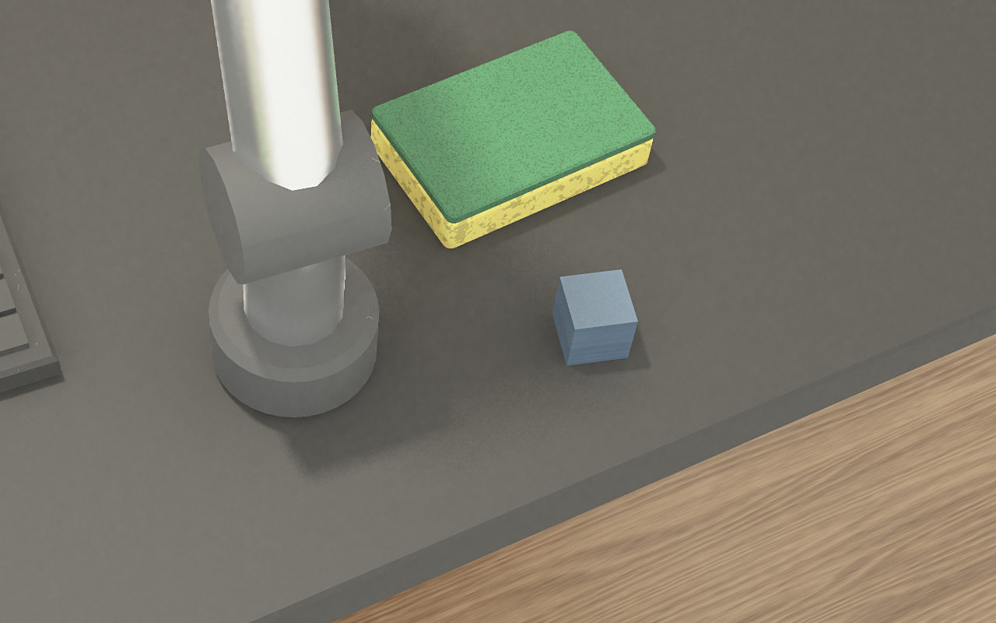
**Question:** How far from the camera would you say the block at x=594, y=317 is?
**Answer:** The block at x=594, y=317 sits about 0.751 m away.

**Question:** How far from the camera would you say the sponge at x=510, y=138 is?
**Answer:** Roughly 0.807 m from the viewpoint.

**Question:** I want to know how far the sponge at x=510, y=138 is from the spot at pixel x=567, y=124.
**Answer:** About 0.028 m apart.

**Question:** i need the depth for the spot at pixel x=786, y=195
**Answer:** It's roughly 0.837 m from the lens.

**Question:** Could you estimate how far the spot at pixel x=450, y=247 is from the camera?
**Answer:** 0.796 m, roughly.

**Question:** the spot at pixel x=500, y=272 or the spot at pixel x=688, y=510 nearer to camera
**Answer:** The spot at pixel x=500, y=272 is nearer.

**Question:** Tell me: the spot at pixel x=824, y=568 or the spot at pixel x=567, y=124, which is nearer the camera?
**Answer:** The spot at pixel x=567, y=124 is closer.

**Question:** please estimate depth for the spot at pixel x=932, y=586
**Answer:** Around 1.798 m.

